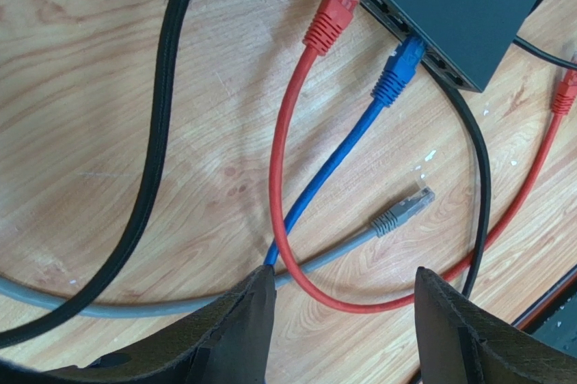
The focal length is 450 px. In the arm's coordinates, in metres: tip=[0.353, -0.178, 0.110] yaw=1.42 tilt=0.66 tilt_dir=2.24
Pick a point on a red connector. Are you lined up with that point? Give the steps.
Red connector: pixel (332, 17)
Going straight down, the gripper lands at: (267, 205)
Offset right in the picture ≈ 0.031 m
Offset up in the picture ≈ 0.083 m
Picture right, in the arm's axes = (cos(yaw), sin(yaw)) = (cos(1.42), sin(1.42)) = (0.150, 0.989)
Picture up, in the arm's axes = (-sin(yaw), cos(yaw)) = (-0.989, 0.150)
Move = offset right · picture right + offset up · picture up = 0.031 · (0.150, 0.989) + 0.083 · (-0.989, 0.150) = (-0.077, 0.043) m
Target = tip + move = (0.353, -0.178) + (-0.077, 0.043) = (0.276, -0.135) m
Length of the move = √((-0.077)² + 0.043²) = 0.088 m
Lined up (within 0.02 m)? 0.088 ≥ 0.02, so no
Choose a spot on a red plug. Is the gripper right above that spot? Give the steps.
Red plug: pixel (569, 85)
Going straight down, the gripper lands at: (267, 205)
Offset right in the picture ≈ 0.219 m
Offset up in the picture ≈ 0.045 m
Picture right, in the arm's axes = (cos(yaw), sin(yaw)) = (cos(1.42), sin(1.42)) = (0.150, 0.989)
Picture up, in the arm's axes = (-sin(yaw), cos(yaw)) = (-0.989, 0.150)
Move = offset right · picture right + offset up · picture up = 0.219 · (0.150, 0.989) + 0.045 · (-0.989, 0.150) = (-0.012, 0.223) m
Target = tip + move = (0.353, -0.178) + (-0.012, 0.223) = (0.341, 0.045) m
Length of the move = √((-0.012)² + 0.223²) = 0.223 m
Lined up (within 0.02 m)? 0.223 ≥ 0.02, so no
